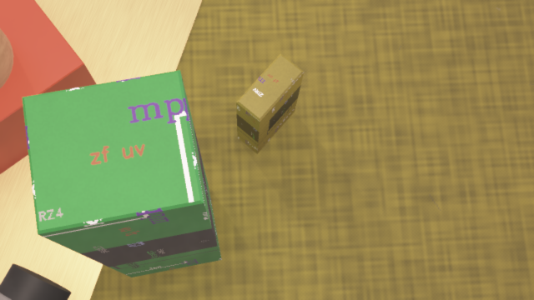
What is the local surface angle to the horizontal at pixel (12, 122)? 90°
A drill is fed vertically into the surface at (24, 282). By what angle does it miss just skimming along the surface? 83°
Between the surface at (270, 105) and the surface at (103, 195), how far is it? 129 millimetres
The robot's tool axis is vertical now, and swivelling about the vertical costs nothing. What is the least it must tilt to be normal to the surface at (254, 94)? 0°
